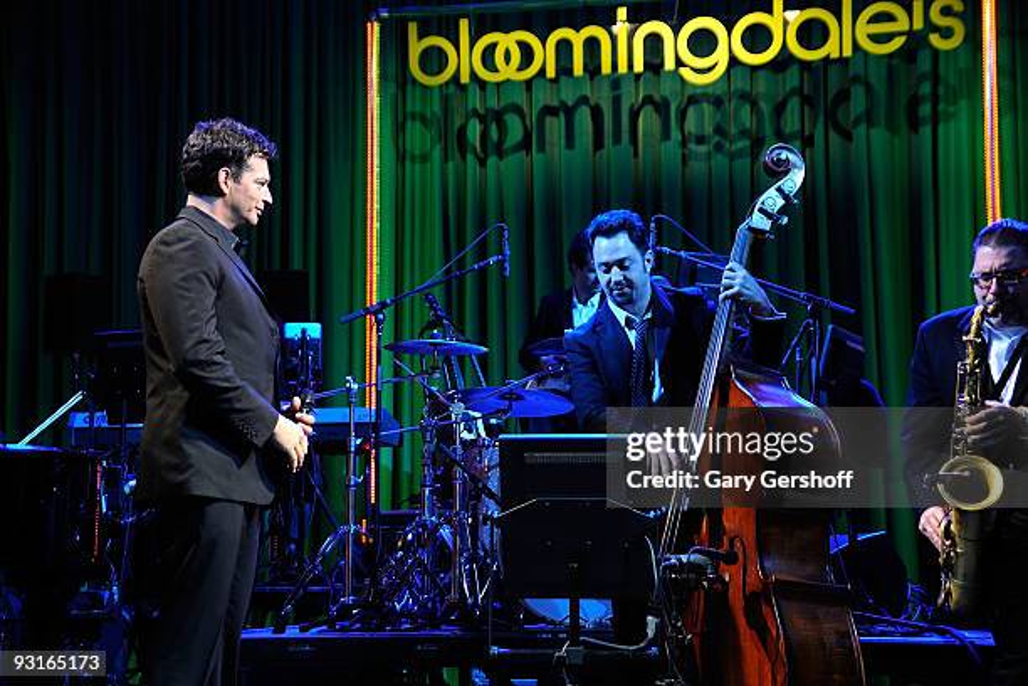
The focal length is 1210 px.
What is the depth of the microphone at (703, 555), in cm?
361.1
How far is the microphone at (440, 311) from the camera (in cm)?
648.0
